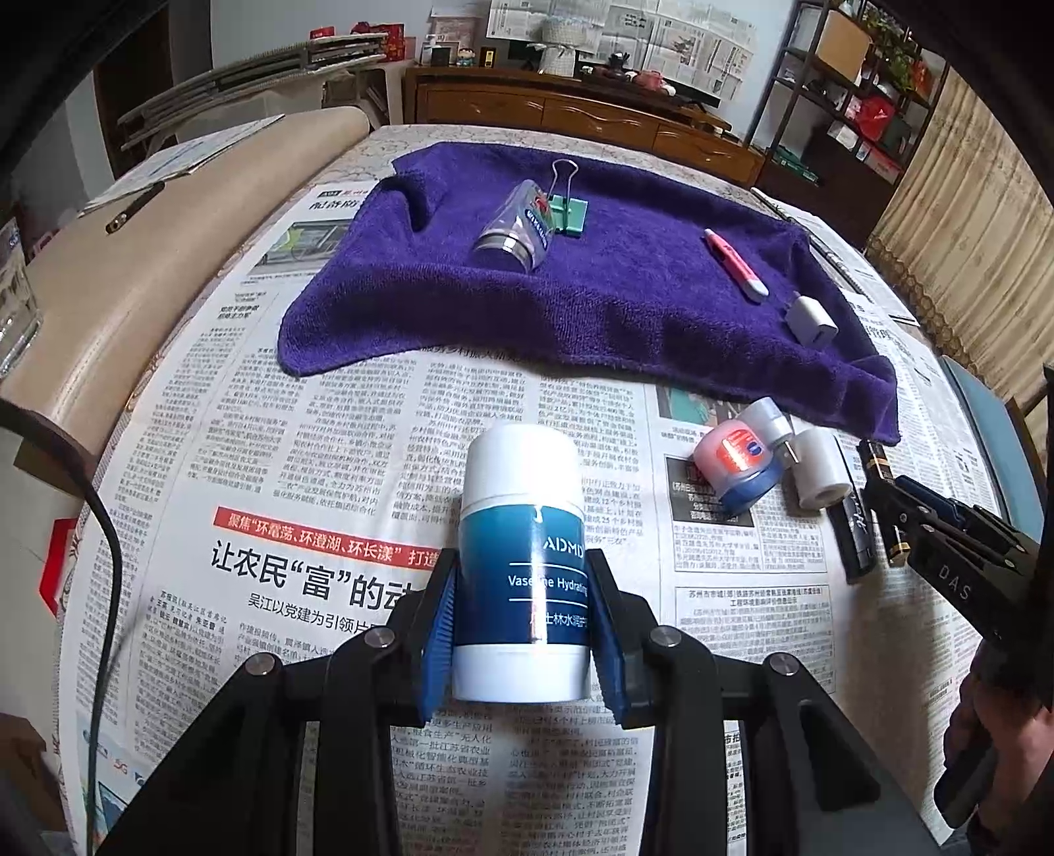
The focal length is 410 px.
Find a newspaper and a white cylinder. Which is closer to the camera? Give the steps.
Newspaper: pixel (276, 509), depth ~ 13.0 cm
White cylinder: pixel (521, 604), depth ~ 8.5 cm
Compare the depths: 8.5 < 13.0
Closer to the camera: white cylinder
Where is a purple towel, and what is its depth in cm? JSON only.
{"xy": [671, 334], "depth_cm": 16.3}
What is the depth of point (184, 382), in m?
0.152
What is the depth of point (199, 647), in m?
0.099
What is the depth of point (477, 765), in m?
0.098
